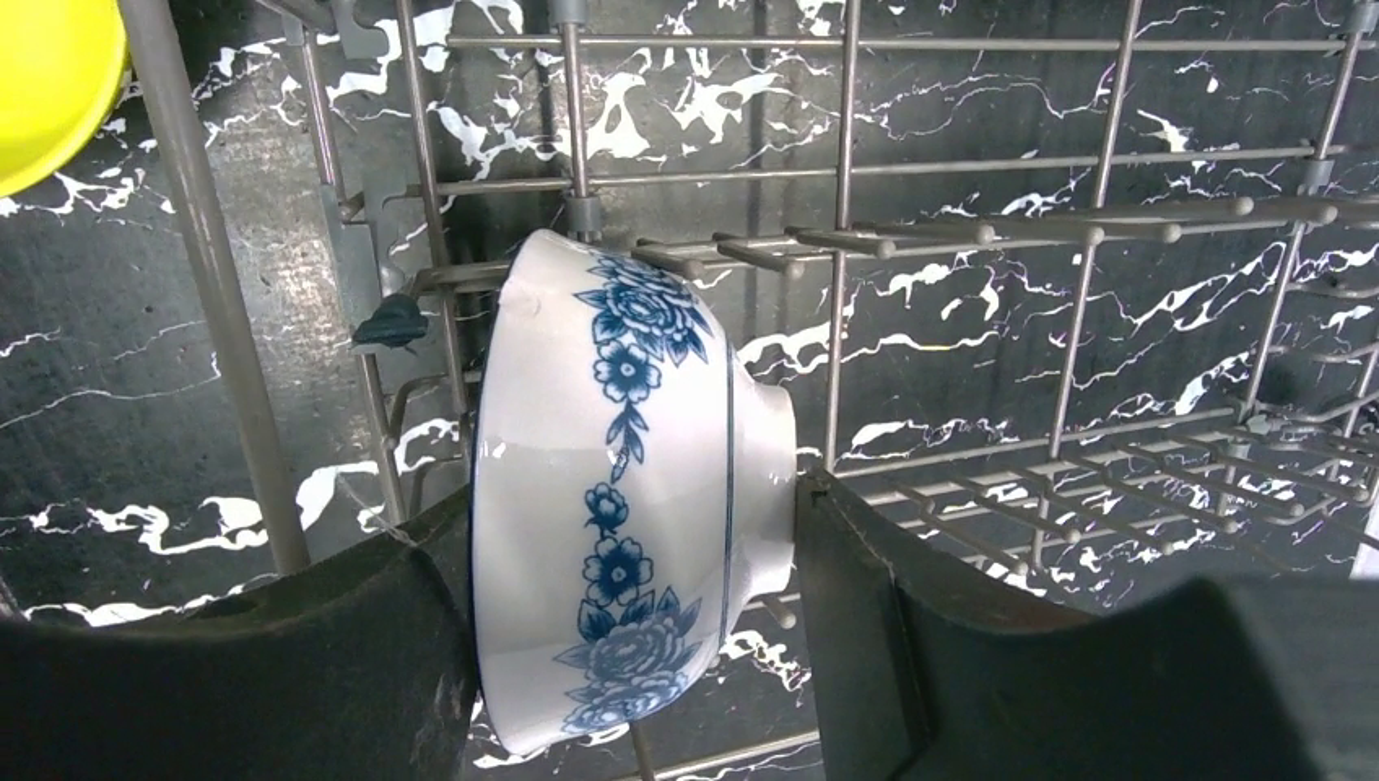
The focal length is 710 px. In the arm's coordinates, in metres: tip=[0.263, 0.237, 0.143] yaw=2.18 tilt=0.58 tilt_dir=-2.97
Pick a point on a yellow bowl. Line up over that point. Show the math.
Yellow bowl: pixel (36, 74)
Spot straight below the gripper: (653, 481)
Offset right in the picture ~ -0.141 m
Offset up in the picture ~ 0.085 m
Picture right, in the arm's axes = (cos(yaw), sin(yaw)) = (cos(2.18), sin(2.18)) = (-0.572, 0.820)
Picture up, in the arm's axes = (-sin(yaw), cos(yaw)) = (-0.820, -0.572)
Move = offset right * picture right + offset up * picture up = -0.141 * (-0.572, 0.820) + 0.085 * (-0.820, -0.572) = (0.011, -0.164) m
Target = tip + move = (0.263, 0.237) + (0.011, -0.164) = (0.274, 0.073) m
Length of the move = sqrt(0.011**2 + (-0.164)**2) = 0.164 m
Lined up already (within 0.02 m)? 0.164 >= 0.02, so no
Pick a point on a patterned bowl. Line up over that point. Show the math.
Patterned bowl: pixel (635, 443)
Spot straight below the gripper: (653, 481)
Offset right in the picture ~ -0.009 m
Offset up in the picture ~ 0.022 m
Picture right, in the arm's axes = (cos(yaw), sin(yaw)) = (cos(2.18), sin(2.18)) = (-0.572, 0.820)
Picture up, in the arm's axes = (-sin(yaw), cos(yaw)) = (-0.820, -0.572)
Move = offset right * picture right + offset up * picture up = -0.009 * (-0.572, 0.820) + 0.022 * (-0.820, -0.572) = (-0.013, -0.020) m
Target = tip + move = (0.263, 0.237) + (-0.013, -0.020) = (0.250, 0.217) m
Length of the move = sqrt((-0.013)**2 + (-0.020)**2) = 0.024 m
Lined up already (within 0.02 m)? 0.024 >= 0.02, so no
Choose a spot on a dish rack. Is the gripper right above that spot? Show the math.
Dish rack: pixel (1238, 464)
Spot straight below the gripper: (653, 481)
Offset right in the picture ~ 0.370 m
Offset up in the picture ~ -0.106 m (measured in the arm's xy plane; from this camera angle, the point appears above the landing spot)
Picture right, in the arm's axes = (cos(yaw), sin(yaw)) = (cos(2.18), sin(2.18)) = (-0.572, 0.820)
Picture up, in the arm's axes = (-sin(yaw), cos(yaw)) = (-0.820, -0.572)
Move = offset right * picture right + offset up * picture up = 0.370 * (-0.572, 0.820) + (-0.106) * (-0.820, -0.572) = (-0.125, 0.364) m
Target = tip + move = (0.263, 0.237) + (-0.125, 0.364) = (0.138, 0.601) m
Length of the move = sqrt((-0.125)**2 + 0.364**2) = 0.385 m
Lined up (within 0.02 m)? 0.385 >= 0.02, so no
